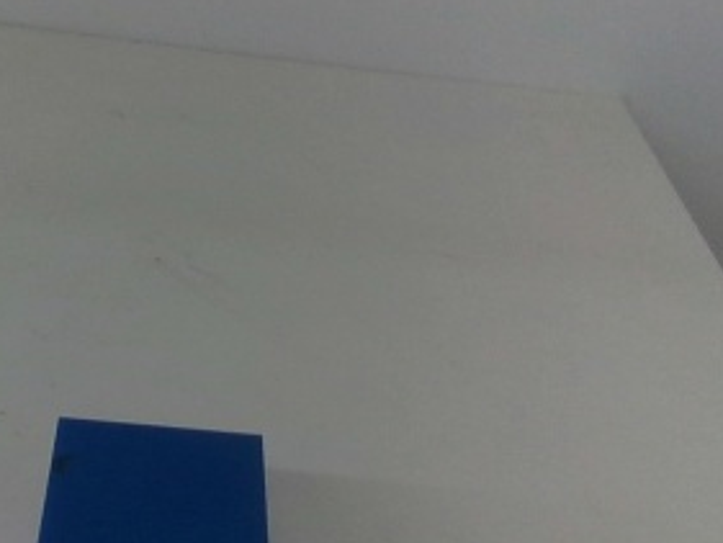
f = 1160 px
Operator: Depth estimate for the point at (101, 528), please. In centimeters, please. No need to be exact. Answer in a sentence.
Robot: In this image, the depth of the point at (101, 528) is roughly 24 centimeters.
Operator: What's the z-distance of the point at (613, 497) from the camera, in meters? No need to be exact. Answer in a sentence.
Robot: Relative to the camera, the point at (613, 497) sits at a depth of 0.37 meters.
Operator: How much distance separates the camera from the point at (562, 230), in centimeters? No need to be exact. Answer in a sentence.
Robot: The camera sees the point at (562, 230) at a depth of 52 centimeters.
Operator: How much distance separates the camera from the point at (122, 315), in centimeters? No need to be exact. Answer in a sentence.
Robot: Measured from the camera, the point at (122, 315) is 40 centimeters away.
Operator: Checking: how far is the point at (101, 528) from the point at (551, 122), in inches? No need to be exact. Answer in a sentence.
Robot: The distance separating the point at (101, 528) and the point at (551, 122) is roughly 17 inches.
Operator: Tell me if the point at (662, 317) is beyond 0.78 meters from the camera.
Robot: no
